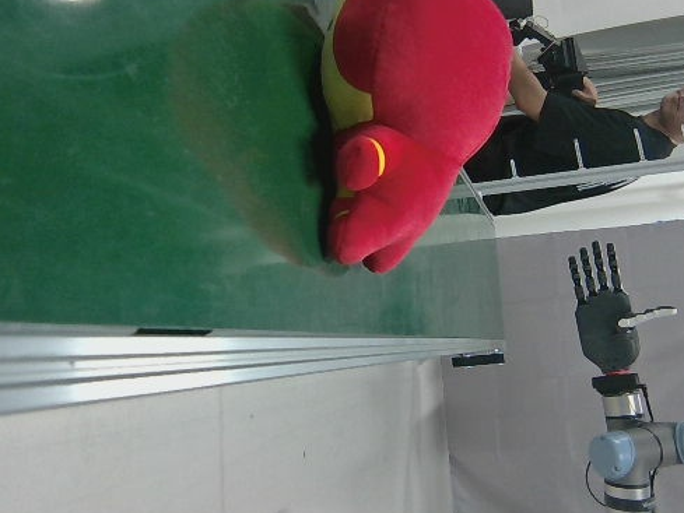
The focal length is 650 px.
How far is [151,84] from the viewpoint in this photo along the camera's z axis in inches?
8.44

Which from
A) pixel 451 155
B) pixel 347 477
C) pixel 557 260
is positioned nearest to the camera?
pixel 451 155

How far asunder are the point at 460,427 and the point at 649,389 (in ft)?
1.533

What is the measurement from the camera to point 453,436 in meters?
1.690

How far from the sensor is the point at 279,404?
30.19 inches

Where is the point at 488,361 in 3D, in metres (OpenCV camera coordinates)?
(0.318, 0.227, 1.405)

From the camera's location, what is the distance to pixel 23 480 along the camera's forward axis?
0.407m

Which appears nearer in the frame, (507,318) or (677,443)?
(677,443)

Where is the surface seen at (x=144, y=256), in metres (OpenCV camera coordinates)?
(-0.062, 0.000, 0.204)

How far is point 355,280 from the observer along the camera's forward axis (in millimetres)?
418

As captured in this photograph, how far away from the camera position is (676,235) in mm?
1567

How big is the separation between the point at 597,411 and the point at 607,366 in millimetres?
339

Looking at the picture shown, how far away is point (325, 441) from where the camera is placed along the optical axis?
0.891 metres

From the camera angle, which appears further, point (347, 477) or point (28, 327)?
point (347, 477)

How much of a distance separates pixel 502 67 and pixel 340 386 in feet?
2.198

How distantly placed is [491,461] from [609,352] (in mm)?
513

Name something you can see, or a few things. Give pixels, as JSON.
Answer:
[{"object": "person", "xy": [683, 119]}]

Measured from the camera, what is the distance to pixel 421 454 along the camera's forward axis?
1.414 meters
